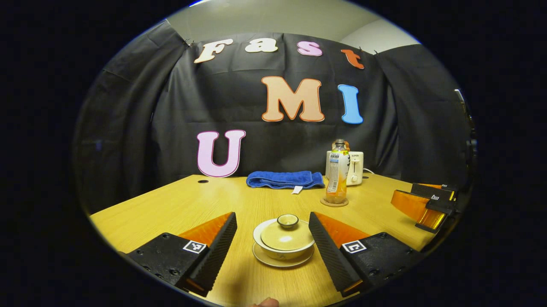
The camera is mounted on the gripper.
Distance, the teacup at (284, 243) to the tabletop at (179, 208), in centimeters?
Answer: Approx. 30.6 cm.
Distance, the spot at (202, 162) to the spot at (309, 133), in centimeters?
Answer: Approx. 61.4 cm.
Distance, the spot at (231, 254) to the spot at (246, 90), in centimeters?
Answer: Approx. 79.3 cm.
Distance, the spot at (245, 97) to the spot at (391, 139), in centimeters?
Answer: Approx. 90.3 cm.
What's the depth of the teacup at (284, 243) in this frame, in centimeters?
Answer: Approx. 12.1 cm.
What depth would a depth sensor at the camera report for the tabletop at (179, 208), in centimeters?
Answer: Approx. 27.4 cm.
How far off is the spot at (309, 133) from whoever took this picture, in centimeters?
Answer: Approx. 69.9 cm.
